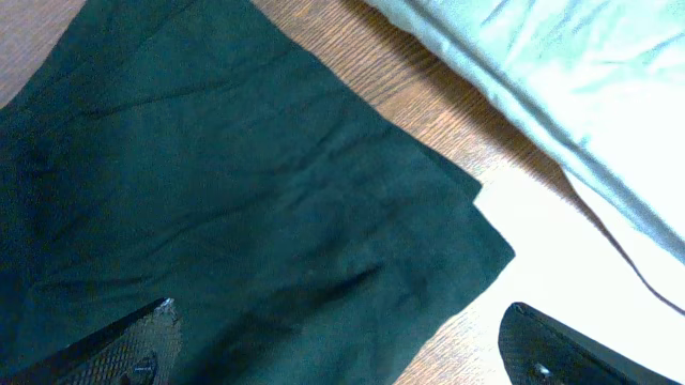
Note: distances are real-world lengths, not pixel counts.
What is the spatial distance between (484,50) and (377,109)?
7.2 cm

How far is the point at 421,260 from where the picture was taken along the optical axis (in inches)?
8.81

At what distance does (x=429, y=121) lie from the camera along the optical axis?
0.228 m

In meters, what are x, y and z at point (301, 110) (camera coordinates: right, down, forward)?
(-0.026, -0.054, 0.233)

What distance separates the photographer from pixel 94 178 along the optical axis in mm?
238

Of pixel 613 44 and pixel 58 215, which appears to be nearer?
pixel 613 44

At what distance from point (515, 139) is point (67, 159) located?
303mm

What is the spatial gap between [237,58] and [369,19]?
94mm

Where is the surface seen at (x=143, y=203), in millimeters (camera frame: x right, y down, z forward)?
(-133, 9, 236)

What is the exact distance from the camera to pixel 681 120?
0.677 ft

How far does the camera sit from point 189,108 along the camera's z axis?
9.33 inches

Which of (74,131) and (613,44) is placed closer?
(613,44)

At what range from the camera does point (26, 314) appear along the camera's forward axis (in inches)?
9.27

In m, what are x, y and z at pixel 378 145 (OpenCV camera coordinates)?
(0.026, -0.030, 0.229)

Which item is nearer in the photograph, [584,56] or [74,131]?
[584,56]

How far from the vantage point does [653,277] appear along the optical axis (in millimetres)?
215

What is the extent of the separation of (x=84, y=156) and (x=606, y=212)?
1.143 feet

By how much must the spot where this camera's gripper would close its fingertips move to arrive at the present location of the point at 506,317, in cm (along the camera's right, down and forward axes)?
(4.5, -0.1, -0.2)

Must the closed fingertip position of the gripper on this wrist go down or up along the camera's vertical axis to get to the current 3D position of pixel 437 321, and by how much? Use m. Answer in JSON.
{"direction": "down", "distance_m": 0.049}

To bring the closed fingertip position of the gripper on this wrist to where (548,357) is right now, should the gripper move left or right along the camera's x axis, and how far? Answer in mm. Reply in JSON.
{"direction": "right", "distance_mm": 45}

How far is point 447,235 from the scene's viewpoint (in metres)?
0.223

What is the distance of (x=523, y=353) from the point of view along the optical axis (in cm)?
8.4

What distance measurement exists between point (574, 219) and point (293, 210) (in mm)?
181

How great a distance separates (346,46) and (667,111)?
0.200 m

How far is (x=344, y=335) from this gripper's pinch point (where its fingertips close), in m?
0.142
